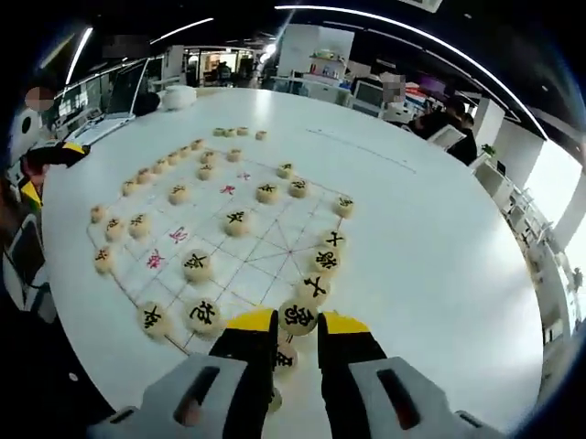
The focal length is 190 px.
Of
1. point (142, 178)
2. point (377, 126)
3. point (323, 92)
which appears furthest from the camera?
point (323, 92)

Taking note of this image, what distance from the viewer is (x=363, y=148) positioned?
0.42 m

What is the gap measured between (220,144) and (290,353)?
0.35 metres

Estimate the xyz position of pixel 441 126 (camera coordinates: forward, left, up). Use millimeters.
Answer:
(1170, -1243, 811)

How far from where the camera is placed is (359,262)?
0.18 meters

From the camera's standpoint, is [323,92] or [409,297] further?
[323,92]

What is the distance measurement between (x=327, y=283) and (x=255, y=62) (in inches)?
228.03

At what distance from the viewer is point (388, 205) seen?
10.40 inches

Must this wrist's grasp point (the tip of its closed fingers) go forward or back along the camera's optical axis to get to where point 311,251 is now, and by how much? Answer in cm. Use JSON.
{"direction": "forward", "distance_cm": 5.6}

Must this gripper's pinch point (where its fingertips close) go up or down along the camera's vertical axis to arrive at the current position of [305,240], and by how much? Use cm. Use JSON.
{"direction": "up", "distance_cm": 3.5}

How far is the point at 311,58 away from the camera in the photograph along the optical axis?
111.17 inches

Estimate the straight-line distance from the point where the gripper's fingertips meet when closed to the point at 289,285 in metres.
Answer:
0.03

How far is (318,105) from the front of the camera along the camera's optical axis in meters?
0.75

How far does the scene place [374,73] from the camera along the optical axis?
1810mm

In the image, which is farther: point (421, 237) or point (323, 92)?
point (323, 92)

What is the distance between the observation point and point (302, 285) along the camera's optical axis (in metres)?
0.14

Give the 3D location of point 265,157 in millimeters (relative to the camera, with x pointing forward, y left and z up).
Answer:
(303, 51, 103)

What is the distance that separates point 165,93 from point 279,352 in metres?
0.81

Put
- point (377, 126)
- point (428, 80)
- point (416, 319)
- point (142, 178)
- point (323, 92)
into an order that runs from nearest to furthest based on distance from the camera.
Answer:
point (416, 319), point (142, 178), point (377, 126), point (428, 80), point (323, 92)

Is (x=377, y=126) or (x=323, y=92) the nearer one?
(x=377, y=126)

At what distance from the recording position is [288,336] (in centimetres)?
12.2

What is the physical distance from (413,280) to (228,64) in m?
6.15

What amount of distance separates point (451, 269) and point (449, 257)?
21 millimetres

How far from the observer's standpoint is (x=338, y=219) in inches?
8.78

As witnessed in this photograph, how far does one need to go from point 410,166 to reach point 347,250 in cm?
35.9

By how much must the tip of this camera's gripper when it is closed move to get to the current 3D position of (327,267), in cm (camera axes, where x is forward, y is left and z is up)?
(3.1, -1.4, 1.6)

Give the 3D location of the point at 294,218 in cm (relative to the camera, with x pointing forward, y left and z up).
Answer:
(21.2, 0.3, 0.3)
